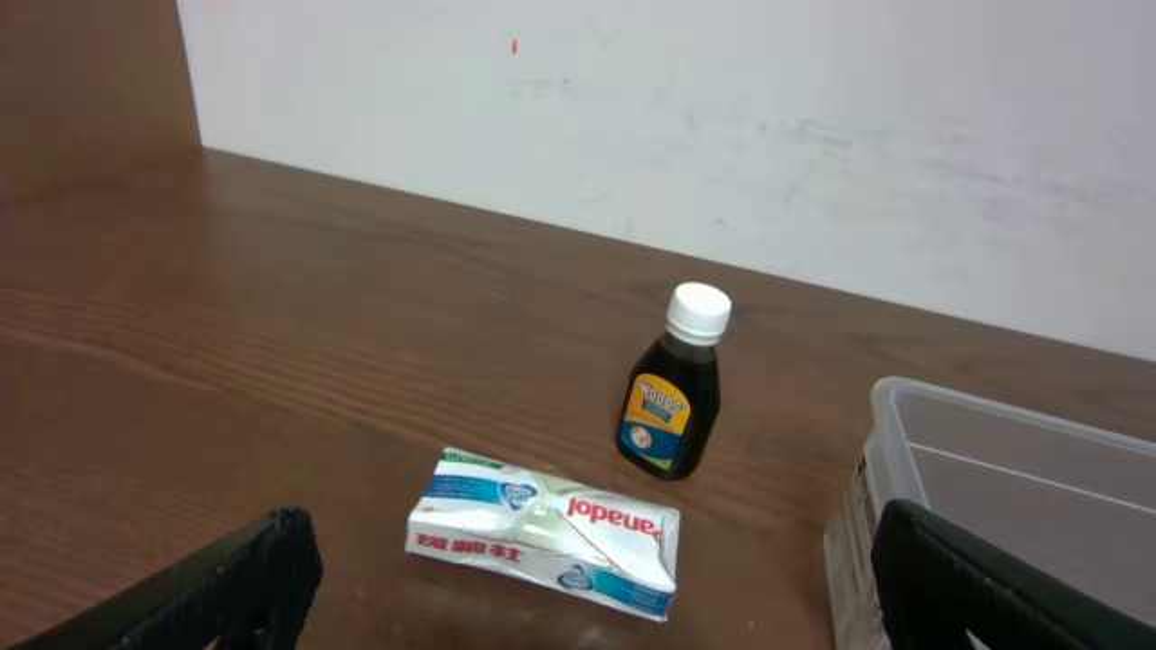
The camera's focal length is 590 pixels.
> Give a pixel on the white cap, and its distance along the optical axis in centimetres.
<699, 315>, 28.9cm
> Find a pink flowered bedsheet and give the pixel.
Pink flowered bedsheet not visible.
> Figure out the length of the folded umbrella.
Not found.
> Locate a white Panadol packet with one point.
<548, 531>
